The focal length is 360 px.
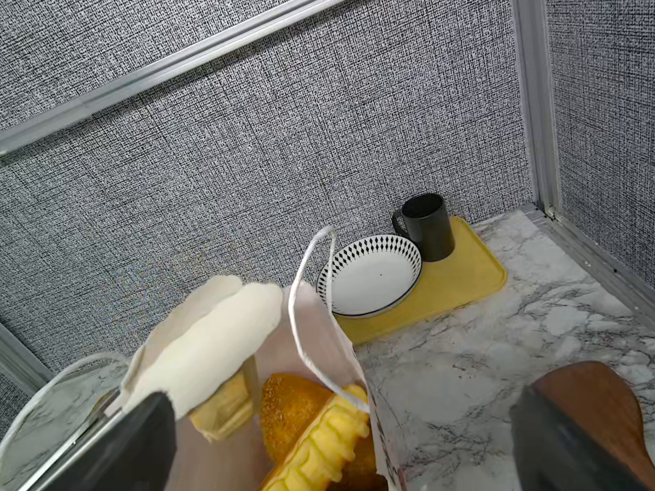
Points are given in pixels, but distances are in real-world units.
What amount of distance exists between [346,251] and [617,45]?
1.771 ft

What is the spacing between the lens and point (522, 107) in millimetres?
657

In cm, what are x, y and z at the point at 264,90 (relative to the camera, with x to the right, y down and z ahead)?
(-11.2, -26.0, 62.2)

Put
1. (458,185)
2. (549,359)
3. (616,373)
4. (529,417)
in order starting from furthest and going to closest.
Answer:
(458,185) > (549,359) > (616,373) > (529,417)

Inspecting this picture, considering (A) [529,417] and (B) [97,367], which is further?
(B) [97,367]

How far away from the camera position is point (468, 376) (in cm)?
50.2

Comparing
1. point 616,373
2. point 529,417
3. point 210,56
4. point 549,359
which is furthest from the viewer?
point 210,56

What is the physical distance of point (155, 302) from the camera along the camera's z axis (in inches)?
33.34

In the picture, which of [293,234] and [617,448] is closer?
[617,448]

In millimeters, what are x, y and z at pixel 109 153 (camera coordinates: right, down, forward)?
(-405, -162, 670)

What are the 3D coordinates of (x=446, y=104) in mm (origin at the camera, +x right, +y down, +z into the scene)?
(226, -251, 651)

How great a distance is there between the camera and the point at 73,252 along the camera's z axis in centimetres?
77.5

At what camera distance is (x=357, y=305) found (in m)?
0.687

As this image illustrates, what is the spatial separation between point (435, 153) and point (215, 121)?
427mm

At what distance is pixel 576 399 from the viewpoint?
418 millimetres

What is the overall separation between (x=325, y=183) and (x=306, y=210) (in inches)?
2.71

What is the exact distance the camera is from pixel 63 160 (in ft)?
2.206

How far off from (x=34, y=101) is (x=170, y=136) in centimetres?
22.1

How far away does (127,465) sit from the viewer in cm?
8.2

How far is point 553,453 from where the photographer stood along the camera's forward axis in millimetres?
82

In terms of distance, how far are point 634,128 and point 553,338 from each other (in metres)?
0.285

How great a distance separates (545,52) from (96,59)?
2.470 feet

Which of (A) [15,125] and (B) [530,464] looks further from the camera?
(A) [15,125]
